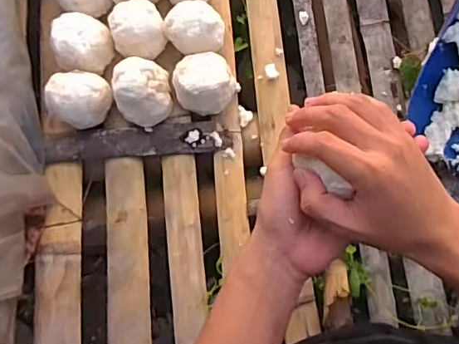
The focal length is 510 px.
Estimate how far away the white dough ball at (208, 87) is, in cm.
64.9
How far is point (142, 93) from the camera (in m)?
0.60
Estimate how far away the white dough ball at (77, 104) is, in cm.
62.5
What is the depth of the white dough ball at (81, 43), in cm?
64.4
